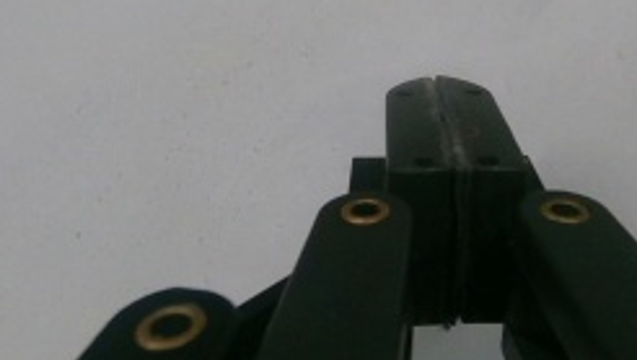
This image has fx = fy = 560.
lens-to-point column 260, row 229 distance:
141 millimetres
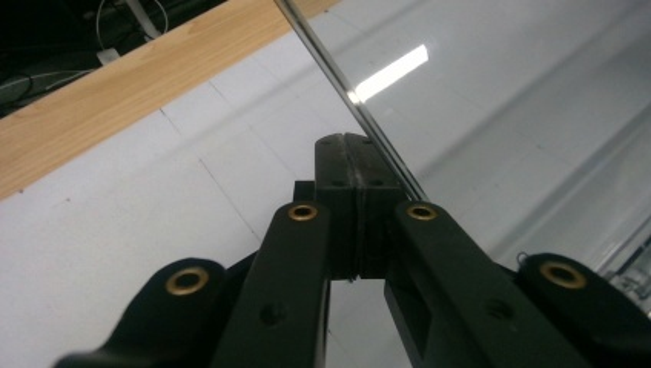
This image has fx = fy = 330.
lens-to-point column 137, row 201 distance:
157 millimetres
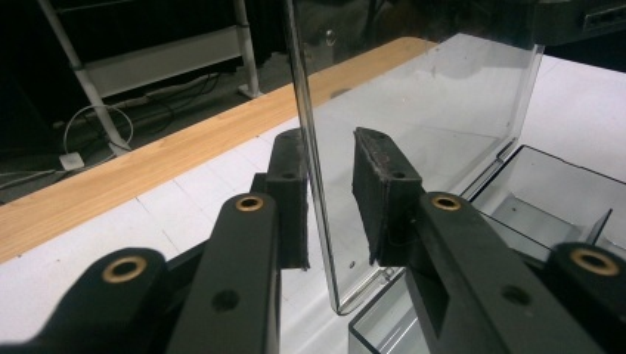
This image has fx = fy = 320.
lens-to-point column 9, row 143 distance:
1247 millimetres
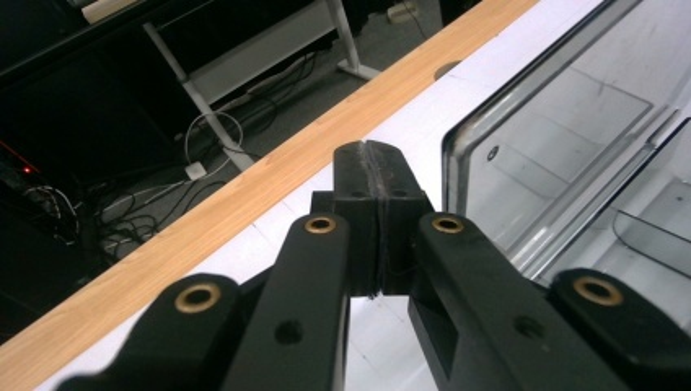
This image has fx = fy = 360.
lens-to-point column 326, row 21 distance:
1639 millimetres
